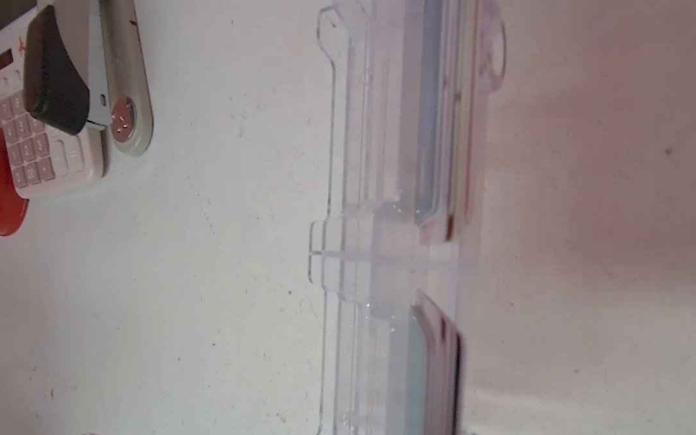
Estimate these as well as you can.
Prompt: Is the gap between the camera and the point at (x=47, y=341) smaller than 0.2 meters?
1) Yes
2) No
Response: 2

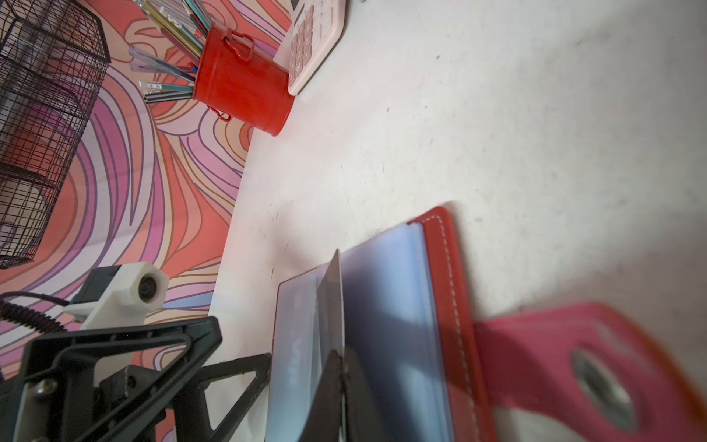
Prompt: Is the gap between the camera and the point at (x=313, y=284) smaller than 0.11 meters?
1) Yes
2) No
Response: 2

